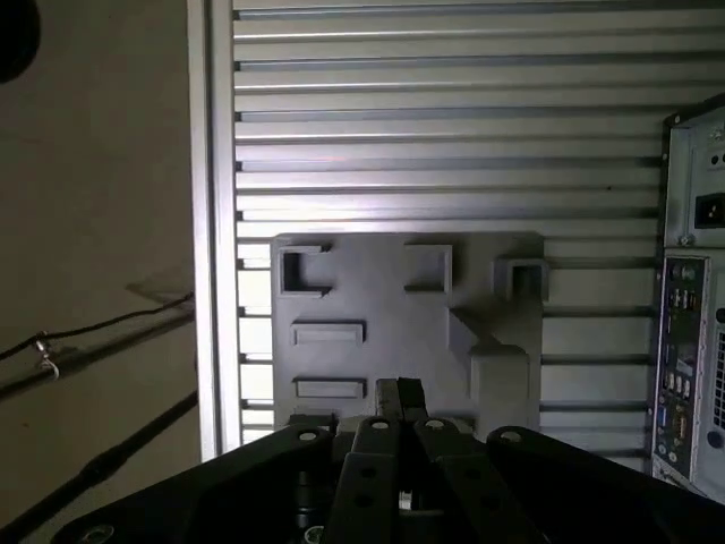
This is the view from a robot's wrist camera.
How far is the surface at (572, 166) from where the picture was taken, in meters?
About 0.350 meters
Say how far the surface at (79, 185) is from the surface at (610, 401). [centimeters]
About 128.3 centimeters
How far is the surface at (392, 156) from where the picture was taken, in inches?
About 14.0 inches
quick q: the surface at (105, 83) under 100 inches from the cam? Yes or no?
Yes
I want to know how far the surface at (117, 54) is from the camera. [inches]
About 44.2 inches
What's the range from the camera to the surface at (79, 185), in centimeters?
About 116.2 centimeters
